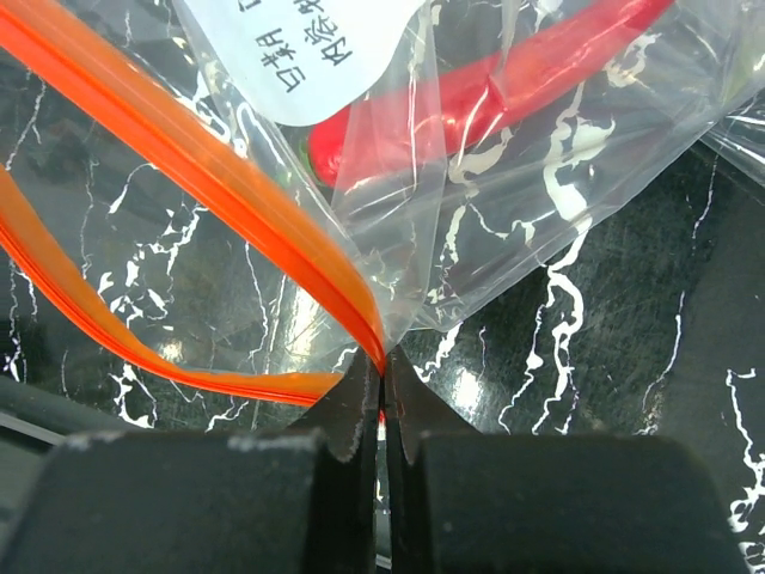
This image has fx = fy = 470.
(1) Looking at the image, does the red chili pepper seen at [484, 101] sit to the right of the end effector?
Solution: yes
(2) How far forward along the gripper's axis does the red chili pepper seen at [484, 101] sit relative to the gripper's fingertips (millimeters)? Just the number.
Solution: 96
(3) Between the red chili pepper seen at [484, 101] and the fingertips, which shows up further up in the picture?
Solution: the red chili pepper seen at [484, 101]
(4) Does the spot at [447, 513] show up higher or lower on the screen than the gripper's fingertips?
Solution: lower
